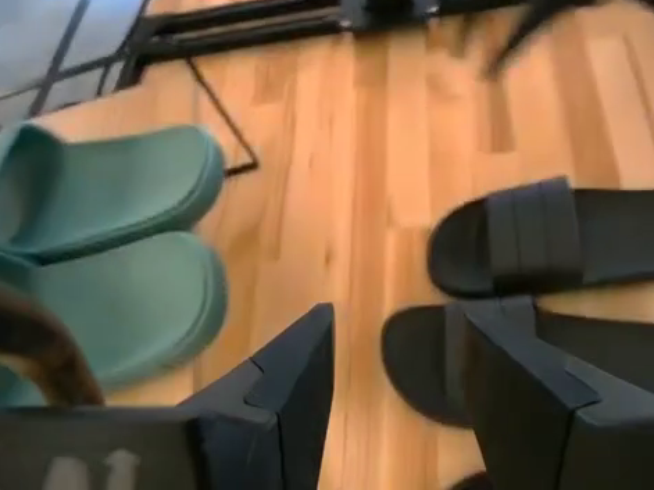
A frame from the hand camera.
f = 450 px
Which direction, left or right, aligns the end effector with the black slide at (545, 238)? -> right
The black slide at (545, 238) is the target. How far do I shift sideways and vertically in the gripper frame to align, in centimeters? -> right by 14.0 cm, then down by 6.2 cm
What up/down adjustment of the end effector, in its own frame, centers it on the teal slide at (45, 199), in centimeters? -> down by 2.5 cm
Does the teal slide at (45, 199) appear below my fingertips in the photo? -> no
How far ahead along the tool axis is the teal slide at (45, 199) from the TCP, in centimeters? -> ~22.0 cm
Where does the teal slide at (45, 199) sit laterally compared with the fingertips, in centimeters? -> left by 23.8 cm
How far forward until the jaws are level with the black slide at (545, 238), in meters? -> ~0.243 m
